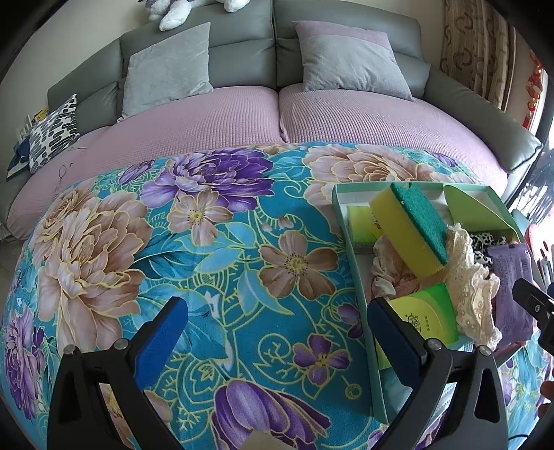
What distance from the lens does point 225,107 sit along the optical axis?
46.6cm

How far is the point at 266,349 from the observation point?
0.154 meters

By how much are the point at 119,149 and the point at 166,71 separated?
1.325 feet

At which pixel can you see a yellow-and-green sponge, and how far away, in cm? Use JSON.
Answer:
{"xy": [412, 228], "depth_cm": 12.7}

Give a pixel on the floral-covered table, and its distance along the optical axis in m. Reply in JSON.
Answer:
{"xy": [207, 263], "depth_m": 0.203}

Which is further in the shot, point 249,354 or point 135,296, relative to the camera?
point 135,296

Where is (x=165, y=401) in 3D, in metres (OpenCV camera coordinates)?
(-0.094, 0.139, 0.122)

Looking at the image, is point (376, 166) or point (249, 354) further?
point (376, 166)

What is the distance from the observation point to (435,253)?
0.393 feet

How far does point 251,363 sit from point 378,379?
0.318 ft

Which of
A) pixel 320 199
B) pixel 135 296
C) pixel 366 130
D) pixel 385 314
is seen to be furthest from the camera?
pixel 366 130

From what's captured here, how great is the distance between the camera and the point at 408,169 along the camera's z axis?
281mm

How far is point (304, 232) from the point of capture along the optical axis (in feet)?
0.719

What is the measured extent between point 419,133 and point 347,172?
1.000ft

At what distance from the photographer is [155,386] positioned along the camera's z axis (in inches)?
5.13

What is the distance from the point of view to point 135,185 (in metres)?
0.289

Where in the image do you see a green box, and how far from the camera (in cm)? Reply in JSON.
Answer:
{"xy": [426, 315], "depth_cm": 11.1}

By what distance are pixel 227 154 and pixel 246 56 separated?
2.174 feet

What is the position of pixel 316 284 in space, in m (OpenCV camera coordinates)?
(0.036, 0.041, 0.184)

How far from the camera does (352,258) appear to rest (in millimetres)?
171
